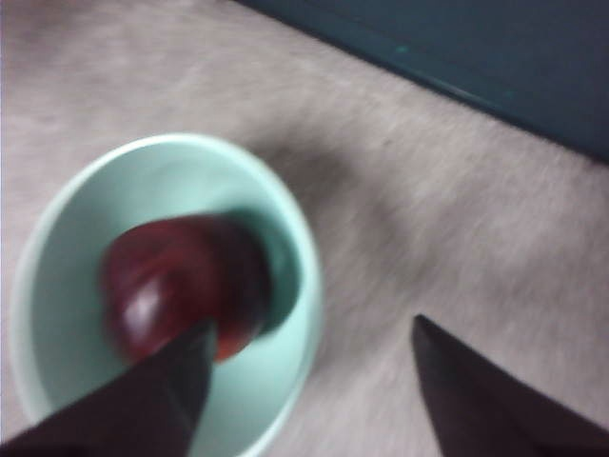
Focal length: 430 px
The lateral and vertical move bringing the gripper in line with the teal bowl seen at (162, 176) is 2.4 inches to the left and 1.1 inches up.
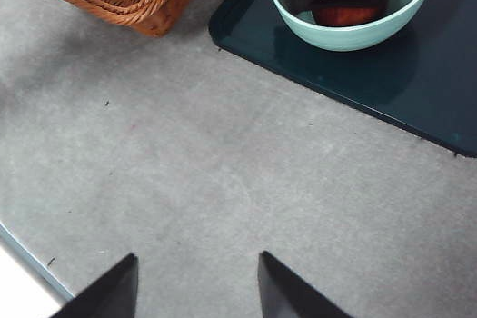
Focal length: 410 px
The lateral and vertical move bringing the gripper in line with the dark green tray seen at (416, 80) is 6.7 inches to the right and 0.8 inches up.
